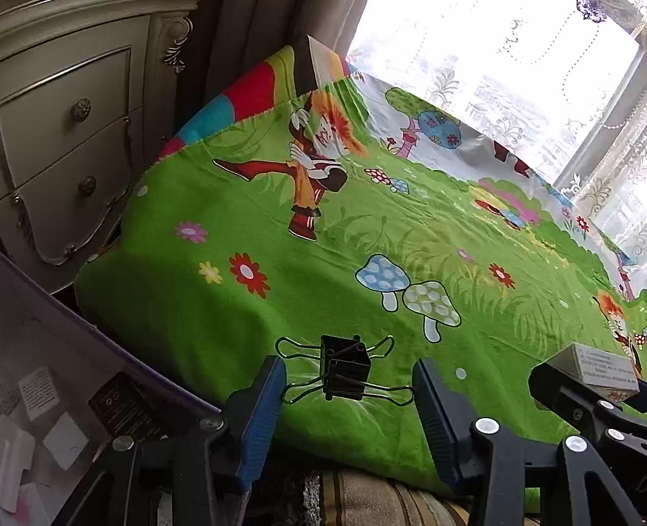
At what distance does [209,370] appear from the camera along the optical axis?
0.171 meters

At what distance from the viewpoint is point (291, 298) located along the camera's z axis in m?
0.226

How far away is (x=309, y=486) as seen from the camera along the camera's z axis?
0.151 metres

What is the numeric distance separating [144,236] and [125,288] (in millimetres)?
37

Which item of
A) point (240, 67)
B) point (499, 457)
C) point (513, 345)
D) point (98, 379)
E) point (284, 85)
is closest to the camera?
point (499, 457)

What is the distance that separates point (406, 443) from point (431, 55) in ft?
2.236

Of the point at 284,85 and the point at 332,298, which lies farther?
the point at 284,85

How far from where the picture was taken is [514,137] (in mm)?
568

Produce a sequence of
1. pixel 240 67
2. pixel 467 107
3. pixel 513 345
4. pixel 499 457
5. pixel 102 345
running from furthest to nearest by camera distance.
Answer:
1. pixel 467 107
2. pixel 240 67
3. pixel 513 345
4. pixel 102 345
5. pixel 499 457

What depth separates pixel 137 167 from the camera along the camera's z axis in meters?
0.446

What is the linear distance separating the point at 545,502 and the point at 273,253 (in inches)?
9.12

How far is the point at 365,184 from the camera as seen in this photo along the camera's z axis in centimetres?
37.6

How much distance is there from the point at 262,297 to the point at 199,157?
0.141m

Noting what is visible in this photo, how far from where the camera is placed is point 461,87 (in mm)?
543

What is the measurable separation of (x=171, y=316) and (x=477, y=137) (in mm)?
636

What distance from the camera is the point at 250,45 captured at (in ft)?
1.292

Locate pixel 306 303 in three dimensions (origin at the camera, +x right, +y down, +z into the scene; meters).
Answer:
(-0.012, 0.029, 0.226)

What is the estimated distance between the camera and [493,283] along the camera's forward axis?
1.048ft

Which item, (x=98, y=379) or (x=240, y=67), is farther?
(x=240, y=67)

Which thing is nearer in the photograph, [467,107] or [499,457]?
[499,457]

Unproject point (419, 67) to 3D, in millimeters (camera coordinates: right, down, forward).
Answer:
(193, -416, 553)

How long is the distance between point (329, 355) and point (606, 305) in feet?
1.935

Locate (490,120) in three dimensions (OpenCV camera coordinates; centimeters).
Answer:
(35.2, -31.4, 56.6)
